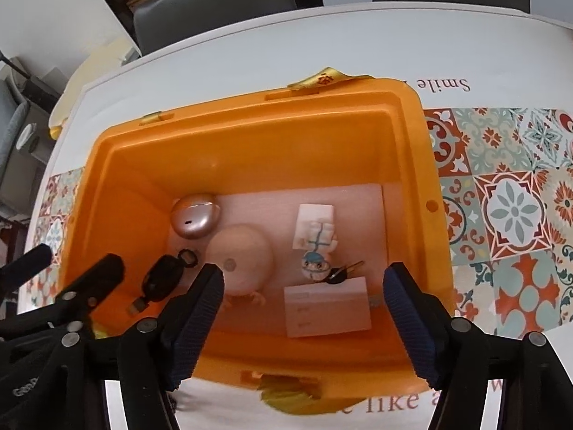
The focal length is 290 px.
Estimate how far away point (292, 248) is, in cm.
28.8
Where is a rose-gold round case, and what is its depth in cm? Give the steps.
Location: (196, 220)
Opposite edges: (191, 195), (199, 238)
Size in pixels = sqrt((199 - 191)**2 + (238 - 195)**2) = 44 px
Physical size ~ 4.8 cm
Distance from the camera = focal length * physical size / size in pixels = 290 * 4.8 / 44 = 31.6 cm
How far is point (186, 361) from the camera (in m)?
0.072
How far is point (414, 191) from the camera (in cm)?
15.4
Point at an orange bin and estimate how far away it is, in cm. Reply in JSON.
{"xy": [253, 134], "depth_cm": 22.2}
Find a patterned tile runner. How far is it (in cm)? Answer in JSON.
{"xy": [531, 209], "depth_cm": 25.7}
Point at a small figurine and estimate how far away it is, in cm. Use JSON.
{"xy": [318, 262], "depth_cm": 23.5}
